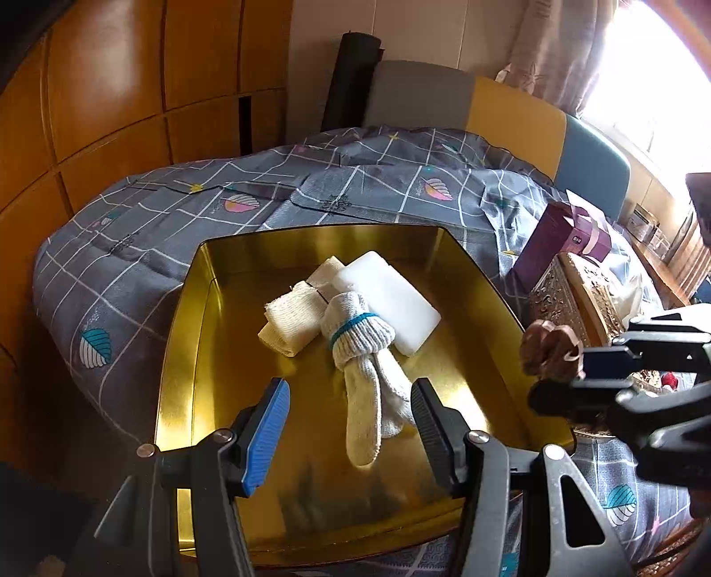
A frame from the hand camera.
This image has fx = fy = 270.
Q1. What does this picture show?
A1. Black gripper jaws reach toward a shiny gold tray holding a white block and some pale knitted fabric items, with a patterned bed cover around it.

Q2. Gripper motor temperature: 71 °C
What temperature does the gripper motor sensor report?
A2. The gripper motor temperature is 71 °C.

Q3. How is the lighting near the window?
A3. Bright daylight comes in at the upper right and washes out the window.

Q4. Which sits closer to the camera, the white sponge block seen at 391,297 or the padded headboard seen at 489,102, in this frame?
A4. the white sponge block

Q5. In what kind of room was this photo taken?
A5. A bedroom

